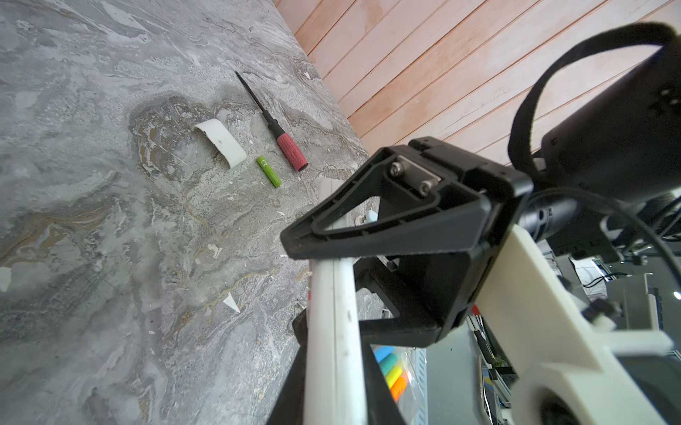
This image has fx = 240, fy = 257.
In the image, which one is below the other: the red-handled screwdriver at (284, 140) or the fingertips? the fingertips
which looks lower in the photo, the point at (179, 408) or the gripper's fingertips the point at (179, 408)
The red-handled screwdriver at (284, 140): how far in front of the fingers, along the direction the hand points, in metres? 0.305 metres
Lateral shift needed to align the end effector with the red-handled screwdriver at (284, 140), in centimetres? left by 6.7 centimetres
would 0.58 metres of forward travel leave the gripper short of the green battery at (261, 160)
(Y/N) N
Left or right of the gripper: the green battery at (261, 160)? left
